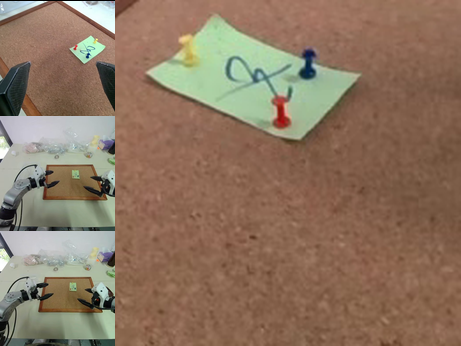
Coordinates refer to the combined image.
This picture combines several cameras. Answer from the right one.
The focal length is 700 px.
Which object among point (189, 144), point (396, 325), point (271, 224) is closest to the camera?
point (396, 325)

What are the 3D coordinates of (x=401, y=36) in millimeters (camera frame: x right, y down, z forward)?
(55, -66, 338)

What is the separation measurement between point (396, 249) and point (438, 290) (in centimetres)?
2.0

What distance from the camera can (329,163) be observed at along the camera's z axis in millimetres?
271

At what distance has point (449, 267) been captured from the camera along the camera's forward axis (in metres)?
0.236

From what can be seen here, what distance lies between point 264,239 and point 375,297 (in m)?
0.043

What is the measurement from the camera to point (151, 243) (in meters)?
0.241

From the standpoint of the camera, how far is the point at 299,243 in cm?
24.3

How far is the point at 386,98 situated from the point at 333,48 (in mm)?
43

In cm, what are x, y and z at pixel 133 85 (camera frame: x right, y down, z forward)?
(-6.9, -3.9, 30.6)

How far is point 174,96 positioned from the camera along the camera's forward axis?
30.1 cm

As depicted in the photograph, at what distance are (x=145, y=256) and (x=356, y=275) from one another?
7.0 cm

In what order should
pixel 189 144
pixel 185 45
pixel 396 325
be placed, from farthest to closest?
pixel 185 45 > pixel 189 144 > pixel 396 325

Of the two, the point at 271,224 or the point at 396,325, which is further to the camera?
the point at 271,224

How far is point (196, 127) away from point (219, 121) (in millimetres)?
10

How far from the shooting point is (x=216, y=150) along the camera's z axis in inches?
10.84

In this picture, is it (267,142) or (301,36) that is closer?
(267,142)

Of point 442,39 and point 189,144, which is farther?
point 442,39

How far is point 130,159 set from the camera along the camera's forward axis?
10.66 inches

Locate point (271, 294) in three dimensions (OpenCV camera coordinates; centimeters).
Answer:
(-0.6, 3.9, 22.7)

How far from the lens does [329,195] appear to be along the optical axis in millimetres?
259

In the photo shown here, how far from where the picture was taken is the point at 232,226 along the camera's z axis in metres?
0.247
